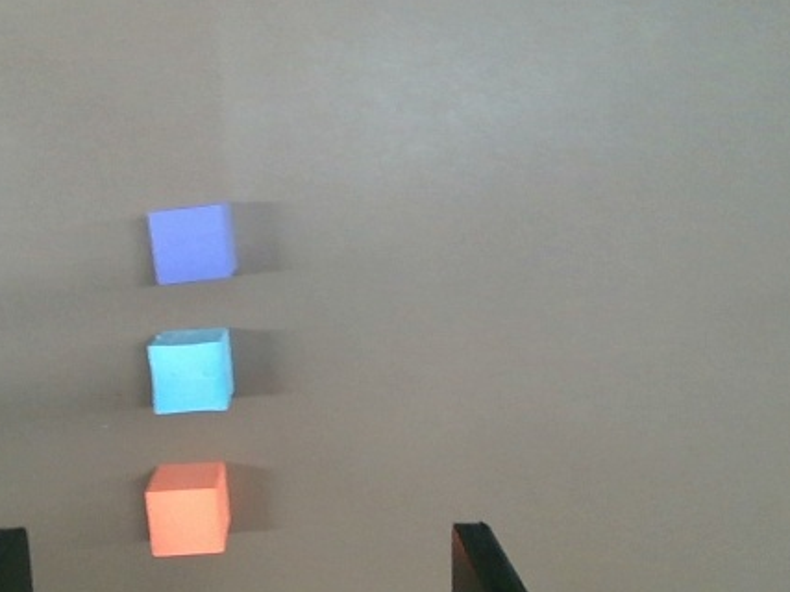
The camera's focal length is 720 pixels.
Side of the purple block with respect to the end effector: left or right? Left!
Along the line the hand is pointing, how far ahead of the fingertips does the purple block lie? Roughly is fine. Approx. 17 in.
